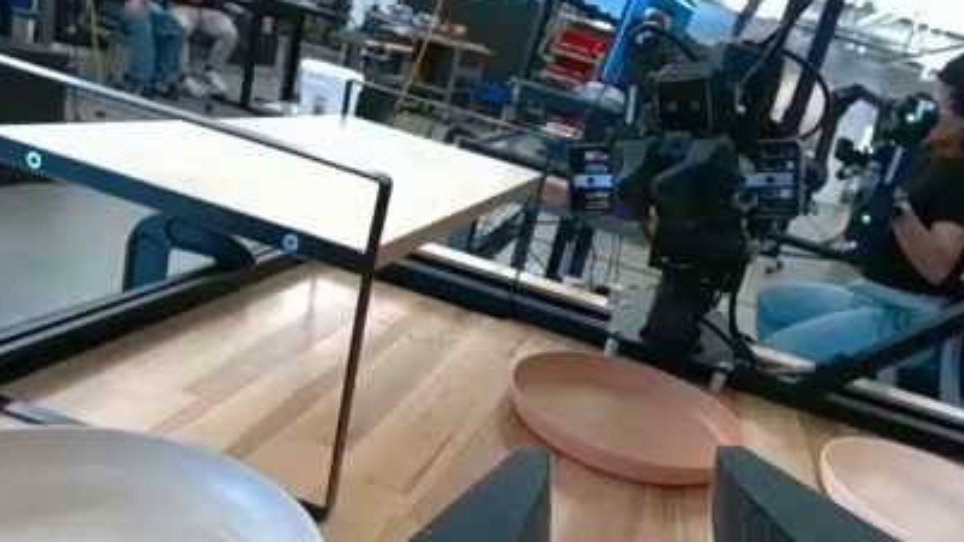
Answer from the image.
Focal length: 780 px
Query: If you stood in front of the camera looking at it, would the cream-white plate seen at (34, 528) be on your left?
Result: No
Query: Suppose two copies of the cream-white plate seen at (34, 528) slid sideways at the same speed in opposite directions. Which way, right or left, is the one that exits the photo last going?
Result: Right
